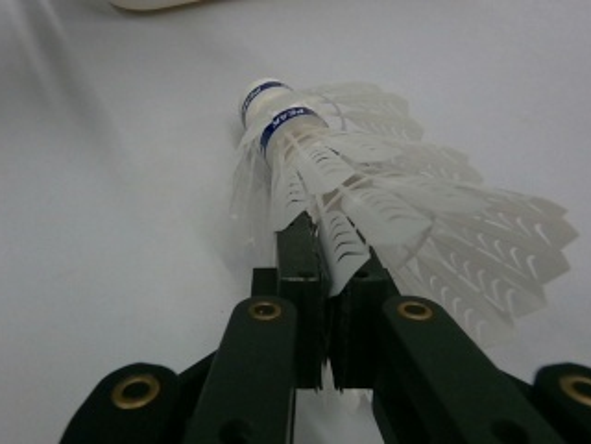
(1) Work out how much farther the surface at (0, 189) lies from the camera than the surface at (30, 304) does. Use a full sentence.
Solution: The depth gap between the surface at (30, 304) and the farther surface at (0, 189) is 0.028 m.
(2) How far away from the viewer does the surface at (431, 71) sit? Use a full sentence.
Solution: The distance between the lens and the surface at (431, 71) is 0.225 m.
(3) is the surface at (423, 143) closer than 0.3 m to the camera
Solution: yes
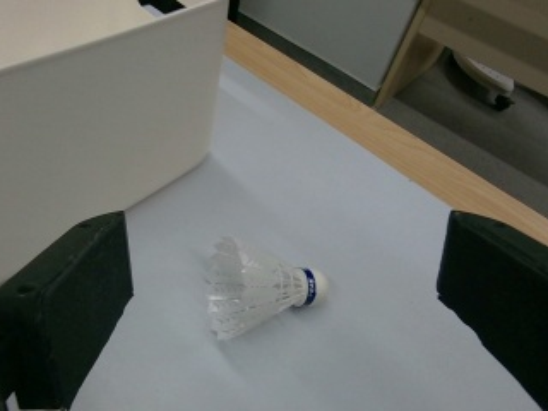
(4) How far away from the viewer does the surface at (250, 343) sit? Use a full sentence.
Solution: The distance between the lens and the surface at (250, 343) is 0.240 m.
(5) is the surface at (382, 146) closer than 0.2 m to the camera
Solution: no
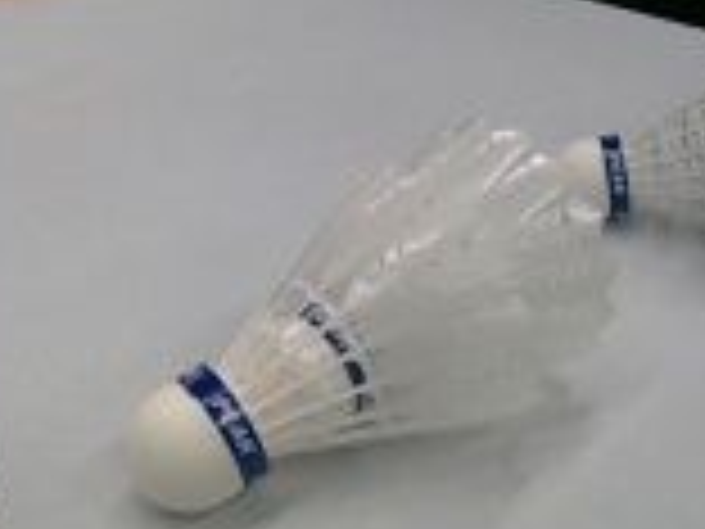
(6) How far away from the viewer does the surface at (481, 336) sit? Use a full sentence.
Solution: The distance between the lens and the surface at (481, 336) is 0.212 m.
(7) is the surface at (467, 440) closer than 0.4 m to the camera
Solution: yes
